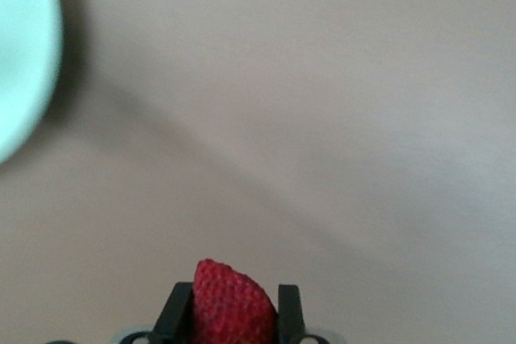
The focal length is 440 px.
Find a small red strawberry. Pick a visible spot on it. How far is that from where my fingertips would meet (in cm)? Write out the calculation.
Where the fingertips would meet: at (235, 325), depth ≈ 16.4 cm
Small red strawberry: at (235, 316), depth ≈ 13.3 cm
Forward = object depth − fingertip depth = 13.3 − 16.4 = -3.1 cm
Right of the fingertips ≈ 0.2 cm
Down from the fingertips ≈ -1.5 cm
Distance = √(forward² + right² + down²) = √((-3.1)² + 0.2² + (-1.5)²) = 3.4 cm
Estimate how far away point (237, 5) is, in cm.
25.3
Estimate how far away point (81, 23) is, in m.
0.25
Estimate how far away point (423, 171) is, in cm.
28.2
